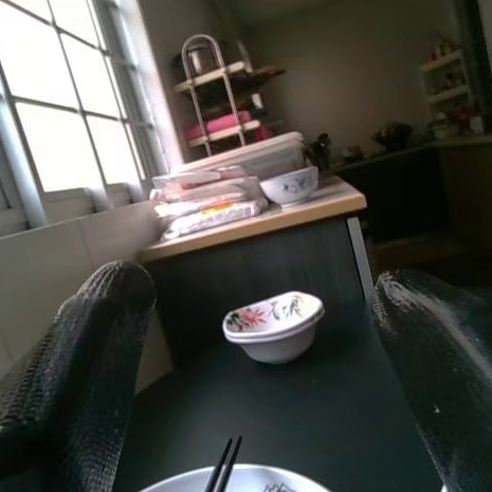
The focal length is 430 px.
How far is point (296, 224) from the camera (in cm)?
77.1
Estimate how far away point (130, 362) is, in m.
0.088
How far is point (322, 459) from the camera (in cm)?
35.4
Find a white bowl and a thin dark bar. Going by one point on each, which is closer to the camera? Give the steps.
White bowl: at (289, 189), depth ≈ 81.9 cm
Thin dark bar: at (223, 457), depth ≈ 30.4 cm
Comparison: 30.4 < 81.9
Answer: thin dark bar
